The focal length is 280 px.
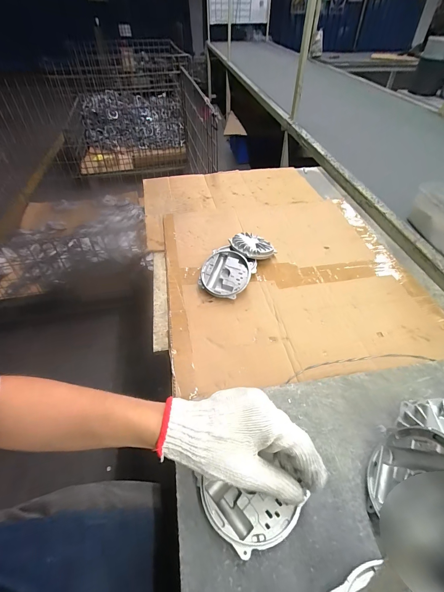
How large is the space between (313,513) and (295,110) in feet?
5.688

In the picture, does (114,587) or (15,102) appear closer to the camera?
(114,587)

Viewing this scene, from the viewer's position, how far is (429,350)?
538 mm

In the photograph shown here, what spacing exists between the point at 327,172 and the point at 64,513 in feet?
4.072

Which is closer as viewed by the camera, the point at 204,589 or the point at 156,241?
the point at 204,589

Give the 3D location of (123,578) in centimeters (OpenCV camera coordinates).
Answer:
(-12.9, 37.1, 37.1)

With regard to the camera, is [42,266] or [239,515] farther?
[42,266]

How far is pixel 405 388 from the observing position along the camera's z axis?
1.342 ft

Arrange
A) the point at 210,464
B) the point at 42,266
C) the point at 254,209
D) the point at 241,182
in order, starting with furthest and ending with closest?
the point at 42,266
the point at 241,182
the point at 254,209
the point at 210,464

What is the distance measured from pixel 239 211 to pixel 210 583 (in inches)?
31.69

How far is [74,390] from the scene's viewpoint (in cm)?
32.2

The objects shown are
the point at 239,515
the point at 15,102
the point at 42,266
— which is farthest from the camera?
the point at 15,102

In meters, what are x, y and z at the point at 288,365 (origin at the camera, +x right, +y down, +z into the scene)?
(0.121, 0.126, 0.510)

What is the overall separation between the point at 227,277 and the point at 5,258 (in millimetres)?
1323

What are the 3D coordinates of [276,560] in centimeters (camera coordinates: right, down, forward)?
(5.5, 26.7, 28.6)

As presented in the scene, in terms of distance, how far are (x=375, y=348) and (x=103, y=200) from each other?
230.2 cm

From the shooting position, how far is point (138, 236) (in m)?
1.449

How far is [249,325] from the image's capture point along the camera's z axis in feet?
1.882

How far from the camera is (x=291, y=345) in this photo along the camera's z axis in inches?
21.45

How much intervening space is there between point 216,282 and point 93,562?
485 mm

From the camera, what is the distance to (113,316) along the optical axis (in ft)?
4.784

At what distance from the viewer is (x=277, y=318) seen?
588 mm

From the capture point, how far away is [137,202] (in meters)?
2.177
